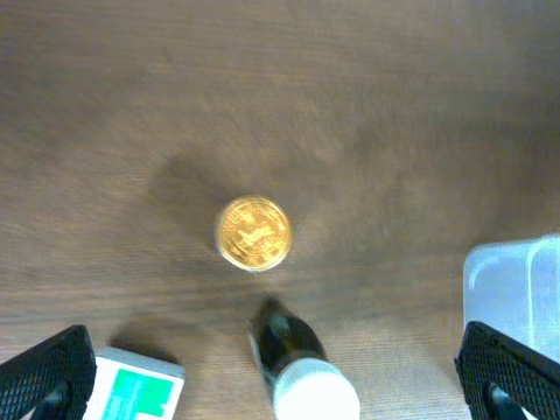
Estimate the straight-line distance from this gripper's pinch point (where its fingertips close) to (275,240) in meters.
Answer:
0.11

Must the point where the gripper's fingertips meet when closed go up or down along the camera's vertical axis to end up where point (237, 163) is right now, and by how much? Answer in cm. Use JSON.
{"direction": "up", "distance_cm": 6.6}

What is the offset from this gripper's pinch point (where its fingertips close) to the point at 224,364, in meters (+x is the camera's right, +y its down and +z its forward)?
(-0.035, 0.066, 0.148)

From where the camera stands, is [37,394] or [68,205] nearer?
[37,394]

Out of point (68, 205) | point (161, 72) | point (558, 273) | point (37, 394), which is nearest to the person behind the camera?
point (37, 394)

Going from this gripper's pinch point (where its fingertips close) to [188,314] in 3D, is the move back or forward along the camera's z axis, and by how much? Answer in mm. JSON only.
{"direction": "forward", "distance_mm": 149}

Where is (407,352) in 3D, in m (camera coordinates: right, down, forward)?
(0.088, 0.099, 0.260)

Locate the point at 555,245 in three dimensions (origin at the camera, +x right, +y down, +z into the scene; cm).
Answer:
(13.6, 1.8, 18.5)

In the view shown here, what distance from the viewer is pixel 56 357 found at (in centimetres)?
8.0

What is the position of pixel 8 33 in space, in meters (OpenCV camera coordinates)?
(-0.183, -0.119, 0.253)

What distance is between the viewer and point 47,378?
7.7 cm

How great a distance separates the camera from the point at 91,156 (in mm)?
250

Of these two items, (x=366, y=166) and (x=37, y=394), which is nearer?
(x=37, y=394)

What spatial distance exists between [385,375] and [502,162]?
0.18 meters

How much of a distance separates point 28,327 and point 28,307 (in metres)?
0.01

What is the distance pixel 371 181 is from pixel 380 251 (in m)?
0.05

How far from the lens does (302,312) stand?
0.26 meters

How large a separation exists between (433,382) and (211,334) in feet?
0.51

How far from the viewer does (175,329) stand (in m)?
0.24

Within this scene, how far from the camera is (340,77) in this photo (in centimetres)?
28.2

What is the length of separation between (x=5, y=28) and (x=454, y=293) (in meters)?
0.36

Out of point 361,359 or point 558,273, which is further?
point 361,359

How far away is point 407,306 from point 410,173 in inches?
3.77

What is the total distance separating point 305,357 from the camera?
154mm

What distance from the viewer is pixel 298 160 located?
0.27 metres

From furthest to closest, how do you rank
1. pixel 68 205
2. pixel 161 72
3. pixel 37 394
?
pixel 161 72, pixel 68 205, pixel 37 394

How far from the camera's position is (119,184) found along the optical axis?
0.25m
